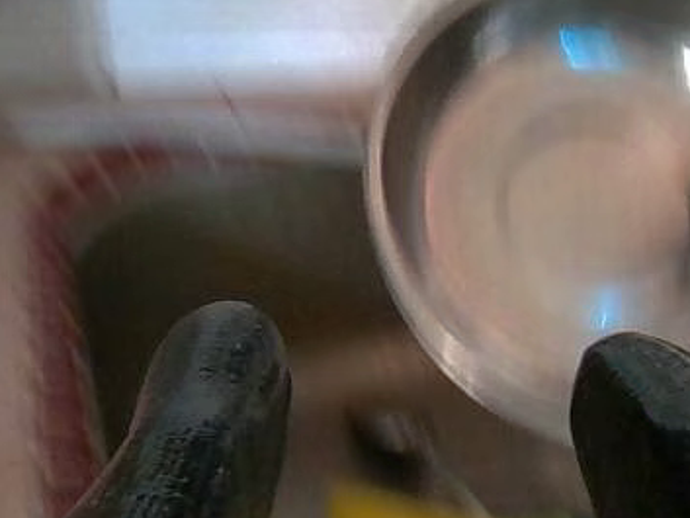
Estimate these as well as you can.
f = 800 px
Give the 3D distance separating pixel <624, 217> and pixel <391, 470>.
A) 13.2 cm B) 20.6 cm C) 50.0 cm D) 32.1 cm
B
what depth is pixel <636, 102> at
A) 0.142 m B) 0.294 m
B
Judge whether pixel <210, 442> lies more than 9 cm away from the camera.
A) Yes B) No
B
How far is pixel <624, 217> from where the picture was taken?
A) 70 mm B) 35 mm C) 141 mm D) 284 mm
D
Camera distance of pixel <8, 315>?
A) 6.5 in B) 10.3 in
B
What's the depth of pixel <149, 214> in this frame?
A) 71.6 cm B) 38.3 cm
B
